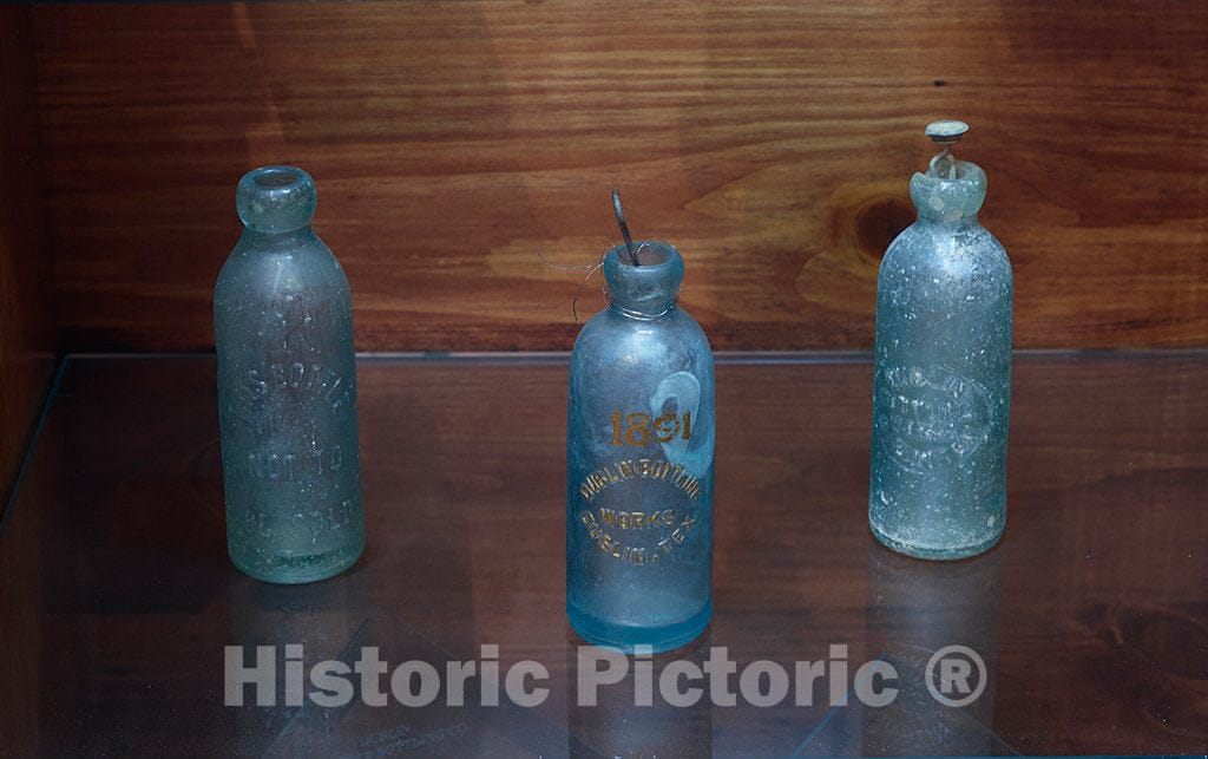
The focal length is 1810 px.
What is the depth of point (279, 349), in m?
1.155
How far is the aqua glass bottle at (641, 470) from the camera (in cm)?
108.9
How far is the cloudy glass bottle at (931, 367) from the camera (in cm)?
117.6
